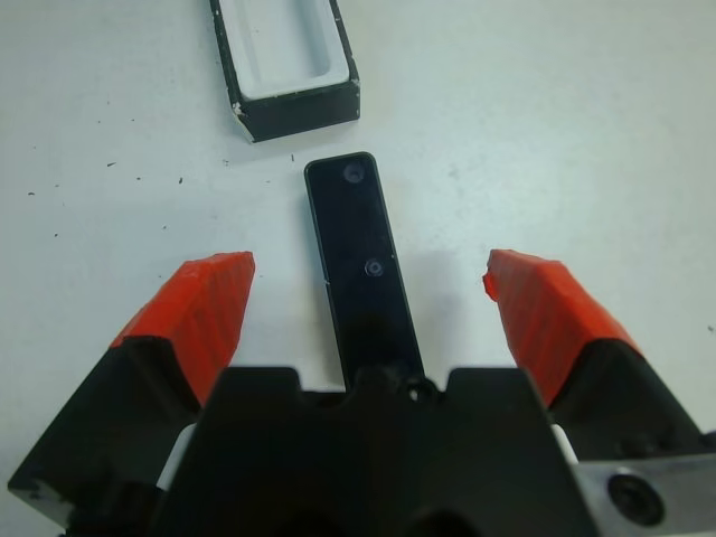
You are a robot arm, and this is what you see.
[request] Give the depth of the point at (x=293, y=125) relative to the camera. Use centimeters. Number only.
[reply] 13.8
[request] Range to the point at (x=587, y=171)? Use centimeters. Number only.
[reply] 14.5
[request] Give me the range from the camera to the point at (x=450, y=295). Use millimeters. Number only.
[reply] 138
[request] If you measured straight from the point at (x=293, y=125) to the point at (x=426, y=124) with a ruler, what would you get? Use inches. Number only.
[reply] 2.3
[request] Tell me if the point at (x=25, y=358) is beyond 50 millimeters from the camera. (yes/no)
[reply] Yes
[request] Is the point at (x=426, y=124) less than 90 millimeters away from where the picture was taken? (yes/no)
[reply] No
